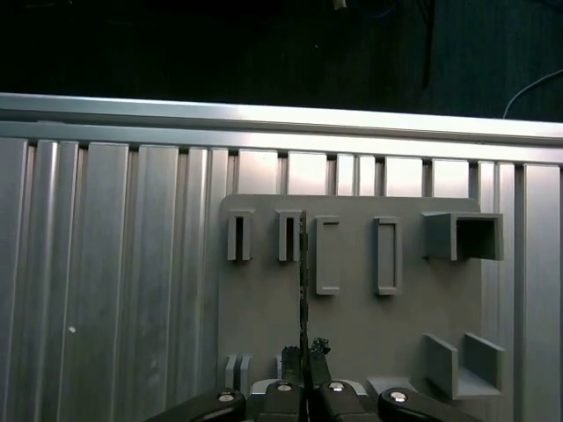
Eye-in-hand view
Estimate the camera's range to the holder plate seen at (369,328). 269 mm.
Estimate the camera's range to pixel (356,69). 1113 mm.
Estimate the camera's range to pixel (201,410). 96 mm.
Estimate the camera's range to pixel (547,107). 1160 mm.
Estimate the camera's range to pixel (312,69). 1105 mm.
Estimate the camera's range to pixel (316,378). 123 mm.
